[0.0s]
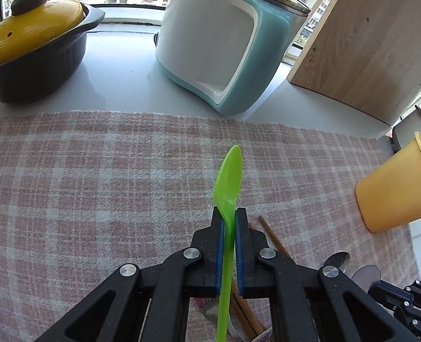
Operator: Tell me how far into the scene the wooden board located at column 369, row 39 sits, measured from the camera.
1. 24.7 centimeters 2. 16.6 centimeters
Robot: 1.
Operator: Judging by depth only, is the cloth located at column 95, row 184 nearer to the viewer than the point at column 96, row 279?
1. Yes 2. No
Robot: 2.
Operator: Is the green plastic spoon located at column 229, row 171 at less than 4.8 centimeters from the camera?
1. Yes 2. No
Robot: 2.
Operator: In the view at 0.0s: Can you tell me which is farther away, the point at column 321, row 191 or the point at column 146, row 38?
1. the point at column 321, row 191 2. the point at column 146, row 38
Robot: 2.
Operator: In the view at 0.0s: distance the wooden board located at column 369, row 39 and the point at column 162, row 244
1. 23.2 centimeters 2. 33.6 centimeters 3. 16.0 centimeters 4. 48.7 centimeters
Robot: 4.
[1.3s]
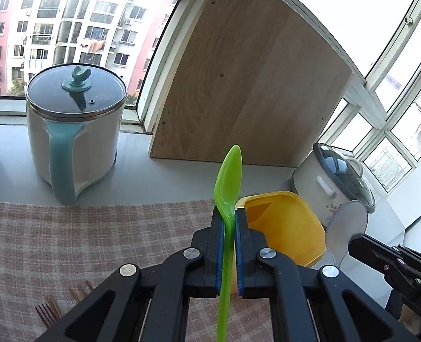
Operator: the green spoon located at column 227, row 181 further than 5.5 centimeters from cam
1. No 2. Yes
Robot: 2.
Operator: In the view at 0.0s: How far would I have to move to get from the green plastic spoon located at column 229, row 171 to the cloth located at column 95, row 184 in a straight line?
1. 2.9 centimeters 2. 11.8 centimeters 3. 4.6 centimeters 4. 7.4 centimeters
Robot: 2.
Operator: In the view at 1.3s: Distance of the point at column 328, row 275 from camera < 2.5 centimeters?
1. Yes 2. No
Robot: 2.
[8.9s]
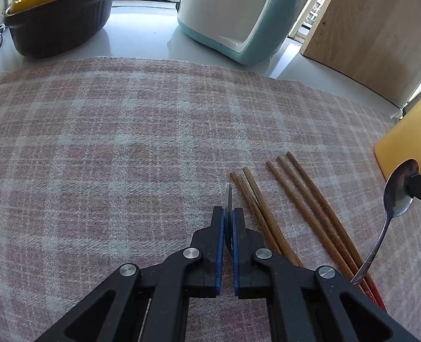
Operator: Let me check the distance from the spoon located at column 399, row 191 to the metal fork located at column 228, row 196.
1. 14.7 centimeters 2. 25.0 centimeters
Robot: 1.
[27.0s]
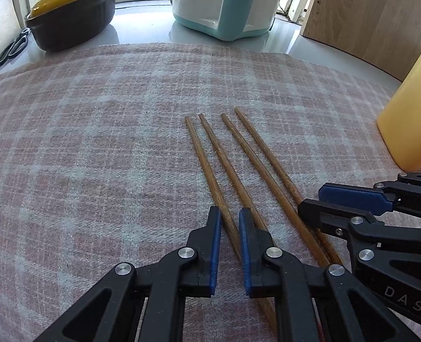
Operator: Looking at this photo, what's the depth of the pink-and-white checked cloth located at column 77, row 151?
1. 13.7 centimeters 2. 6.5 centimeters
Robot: 1.
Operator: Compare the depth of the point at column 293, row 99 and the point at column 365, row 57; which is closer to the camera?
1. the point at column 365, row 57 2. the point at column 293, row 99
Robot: 2.
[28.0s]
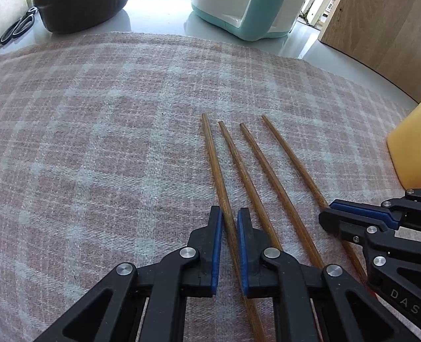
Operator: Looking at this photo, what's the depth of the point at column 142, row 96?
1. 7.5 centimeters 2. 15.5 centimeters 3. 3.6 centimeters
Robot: 2.
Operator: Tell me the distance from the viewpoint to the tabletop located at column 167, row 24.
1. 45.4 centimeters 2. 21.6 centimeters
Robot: 2.
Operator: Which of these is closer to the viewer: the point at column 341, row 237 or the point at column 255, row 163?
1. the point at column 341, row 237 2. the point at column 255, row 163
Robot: 1.
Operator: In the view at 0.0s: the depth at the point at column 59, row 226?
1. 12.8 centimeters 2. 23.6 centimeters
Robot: 1.
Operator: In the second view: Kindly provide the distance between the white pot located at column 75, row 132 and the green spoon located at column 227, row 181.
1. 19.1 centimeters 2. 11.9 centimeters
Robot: 1.
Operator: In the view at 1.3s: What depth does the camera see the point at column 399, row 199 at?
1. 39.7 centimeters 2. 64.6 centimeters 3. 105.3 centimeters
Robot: 3.
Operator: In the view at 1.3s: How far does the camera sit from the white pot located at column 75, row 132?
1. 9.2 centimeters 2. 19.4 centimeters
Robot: 2.
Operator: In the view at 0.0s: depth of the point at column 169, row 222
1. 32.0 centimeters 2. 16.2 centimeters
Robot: 2.
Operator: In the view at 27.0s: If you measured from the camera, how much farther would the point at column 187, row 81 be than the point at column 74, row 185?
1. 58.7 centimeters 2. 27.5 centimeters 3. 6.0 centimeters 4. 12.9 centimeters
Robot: 3.
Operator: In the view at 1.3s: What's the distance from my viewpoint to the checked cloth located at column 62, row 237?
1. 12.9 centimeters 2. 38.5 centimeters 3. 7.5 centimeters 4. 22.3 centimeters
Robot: 4.
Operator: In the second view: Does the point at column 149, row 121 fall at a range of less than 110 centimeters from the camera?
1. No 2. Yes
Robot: 2.
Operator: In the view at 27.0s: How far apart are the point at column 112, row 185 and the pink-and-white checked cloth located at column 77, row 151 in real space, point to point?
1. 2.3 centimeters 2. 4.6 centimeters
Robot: 2.
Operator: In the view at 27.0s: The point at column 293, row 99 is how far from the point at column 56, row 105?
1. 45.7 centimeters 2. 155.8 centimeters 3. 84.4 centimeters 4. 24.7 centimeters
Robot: 4.
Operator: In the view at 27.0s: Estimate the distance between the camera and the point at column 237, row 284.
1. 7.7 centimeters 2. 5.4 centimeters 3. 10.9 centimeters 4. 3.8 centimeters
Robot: 3.
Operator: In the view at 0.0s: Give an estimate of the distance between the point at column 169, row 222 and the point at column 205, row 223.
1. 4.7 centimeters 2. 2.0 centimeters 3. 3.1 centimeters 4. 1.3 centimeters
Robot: 3.
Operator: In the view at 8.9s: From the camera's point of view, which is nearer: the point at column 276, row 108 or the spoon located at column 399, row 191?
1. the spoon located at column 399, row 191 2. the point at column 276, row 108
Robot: 1.
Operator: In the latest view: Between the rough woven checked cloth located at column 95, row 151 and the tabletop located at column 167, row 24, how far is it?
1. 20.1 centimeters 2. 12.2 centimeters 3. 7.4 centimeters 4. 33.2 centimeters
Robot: 1.
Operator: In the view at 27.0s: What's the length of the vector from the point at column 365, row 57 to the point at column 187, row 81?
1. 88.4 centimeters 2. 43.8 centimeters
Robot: 2.
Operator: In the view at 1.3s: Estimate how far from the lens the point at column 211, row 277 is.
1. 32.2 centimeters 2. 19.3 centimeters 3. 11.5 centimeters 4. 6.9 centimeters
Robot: 4.
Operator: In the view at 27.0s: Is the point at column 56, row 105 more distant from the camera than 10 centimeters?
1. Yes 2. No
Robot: 1.
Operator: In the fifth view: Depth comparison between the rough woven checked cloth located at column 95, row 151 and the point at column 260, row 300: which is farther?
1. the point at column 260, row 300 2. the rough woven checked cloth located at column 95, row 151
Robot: 2.
